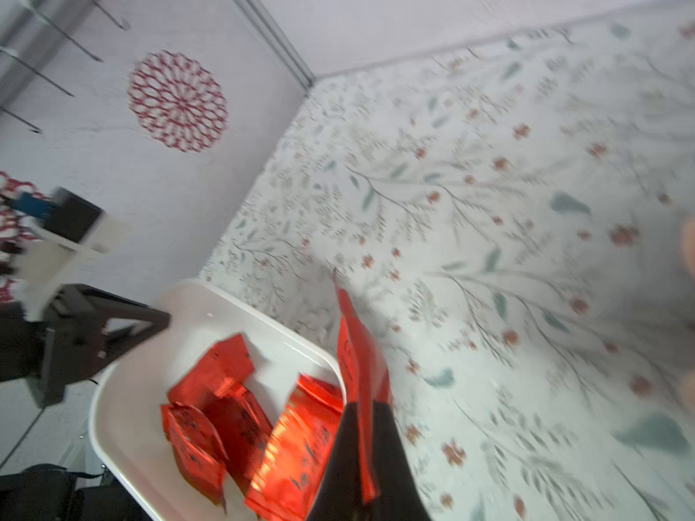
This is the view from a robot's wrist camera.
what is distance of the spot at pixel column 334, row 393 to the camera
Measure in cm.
around 26.9 centimetres

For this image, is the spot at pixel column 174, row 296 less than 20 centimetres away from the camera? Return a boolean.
false

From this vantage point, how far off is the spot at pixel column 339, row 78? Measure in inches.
around 23.8 inches

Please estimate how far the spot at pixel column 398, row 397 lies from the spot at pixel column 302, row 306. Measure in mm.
around 178 millimetres

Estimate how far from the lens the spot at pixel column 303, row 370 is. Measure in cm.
around 31.5 centimetres

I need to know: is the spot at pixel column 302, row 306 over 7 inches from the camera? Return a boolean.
true

